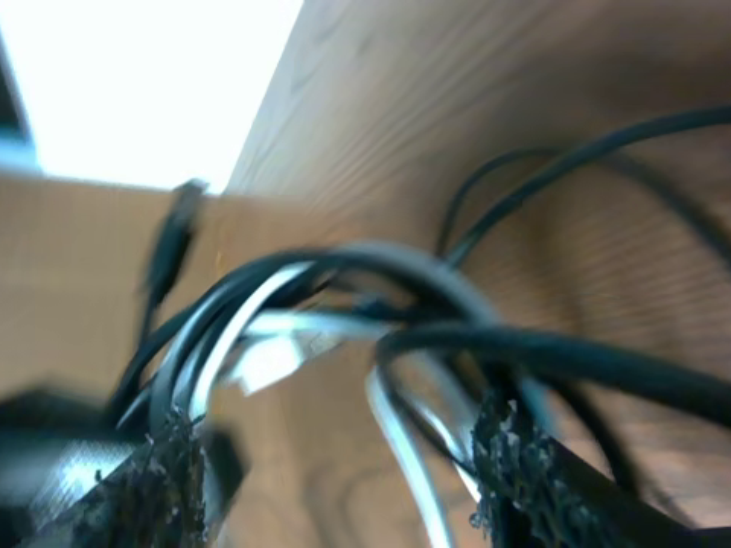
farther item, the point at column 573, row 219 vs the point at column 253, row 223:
the point at column 253, row 223
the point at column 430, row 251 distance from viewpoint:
30.3 centimeters
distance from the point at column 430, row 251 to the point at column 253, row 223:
49.8 centimeters
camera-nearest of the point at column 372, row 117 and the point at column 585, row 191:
the point at column 585, row 191
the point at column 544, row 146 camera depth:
22.6 centimeters
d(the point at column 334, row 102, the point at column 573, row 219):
31.5 centimeters
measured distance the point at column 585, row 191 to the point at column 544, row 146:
3.3 centimeters
